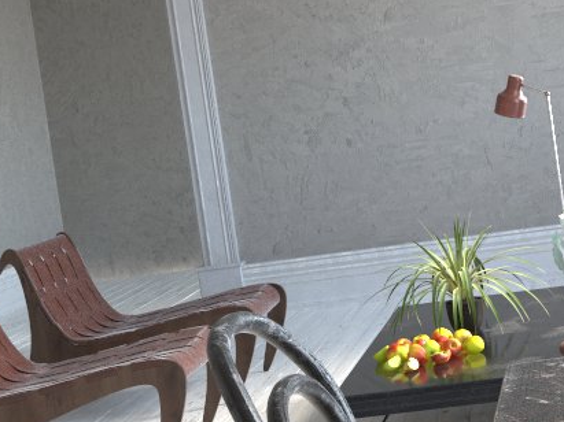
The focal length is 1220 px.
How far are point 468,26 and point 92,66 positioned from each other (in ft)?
12.6

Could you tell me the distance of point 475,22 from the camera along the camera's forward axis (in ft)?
20.9

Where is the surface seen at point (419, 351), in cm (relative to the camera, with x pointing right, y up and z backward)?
(41, -43, -371)

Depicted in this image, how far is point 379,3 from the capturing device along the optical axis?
649 centimetres

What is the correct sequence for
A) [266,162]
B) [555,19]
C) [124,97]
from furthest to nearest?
[124,97] → [266,162] → [555,19]

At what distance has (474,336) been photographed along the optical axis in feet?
12.3

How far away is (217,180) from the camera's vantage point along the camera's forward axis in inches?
267

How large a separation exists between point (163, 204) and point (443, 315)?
5.20m

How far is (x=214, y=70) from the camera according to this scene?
6.75m

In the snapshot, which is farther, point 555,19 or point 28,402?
point 555,19

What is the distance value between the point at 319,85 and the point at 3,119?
309cm

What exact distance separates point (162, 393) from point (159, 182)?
17.7 feet

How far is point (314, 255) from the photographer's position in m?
6.73

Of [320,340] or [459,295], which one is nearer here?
[459,295]

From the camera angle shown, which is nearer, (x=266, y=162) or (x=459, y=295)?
(x=459, y=295)

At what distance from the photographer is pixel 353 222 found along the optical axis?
21.9 feet

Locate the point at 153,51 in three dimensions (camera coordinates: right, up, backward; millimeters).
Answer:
(-949, 1195, -9273)

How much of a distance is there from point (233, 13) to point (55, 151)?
10.7 ft

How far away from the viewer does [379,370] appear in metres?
3.75

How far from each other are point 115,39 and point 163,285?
195 centimetres

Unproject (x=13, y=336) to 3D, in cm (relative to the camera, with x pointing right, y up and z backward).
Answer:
(-154, -72, -757)

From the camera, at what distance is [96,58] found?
9386 millimetres

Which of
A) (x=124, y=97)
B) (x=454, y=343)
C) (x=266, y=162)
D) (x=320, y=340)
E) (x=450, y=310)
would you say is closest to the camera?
(x=454, y=343)
